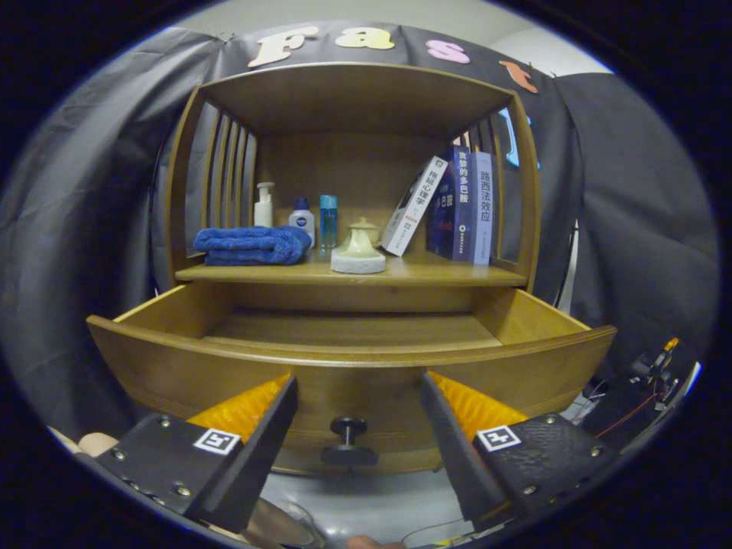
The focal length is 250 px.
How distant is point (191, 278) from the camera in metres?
0.299

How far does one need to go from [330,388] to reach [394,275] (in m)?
0.203

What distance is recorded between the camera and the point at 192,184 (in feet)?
1.993

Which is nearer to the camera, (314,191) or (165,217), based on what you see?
(165,217)

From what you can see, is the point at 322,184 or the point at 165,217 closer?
the point at 165,217

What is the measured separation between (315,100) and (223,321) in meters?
0.543

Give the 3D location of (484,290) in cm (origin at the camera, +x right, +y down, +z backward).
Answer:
(21.9, 3.1, -42.4)

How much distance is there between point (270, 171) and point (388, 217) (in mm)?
356

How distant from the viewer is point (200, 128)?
22.32 inches

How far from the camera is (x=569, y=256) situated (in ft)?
2.608

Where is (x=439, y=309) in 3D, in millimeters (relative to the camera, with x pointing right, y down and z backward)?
(149, 79, -483)

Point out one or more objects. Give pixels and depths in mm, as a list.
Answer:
- folded blue towel (252, 245): 340 mm
- wooden cabinet (355, 99): 389 mm
- cream lidded pot (359, 248): 323 mm

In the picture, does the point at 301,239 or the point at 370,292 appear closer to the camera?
the point at 301,239

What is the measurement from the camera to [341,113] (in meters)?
0.458

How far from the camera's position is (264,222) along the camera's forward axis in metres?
0.545

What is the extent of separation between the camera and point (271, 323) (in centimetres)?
41.5

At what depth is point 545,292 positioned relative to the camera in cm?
82.1

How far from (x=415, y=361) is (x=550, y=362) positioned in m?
0.121
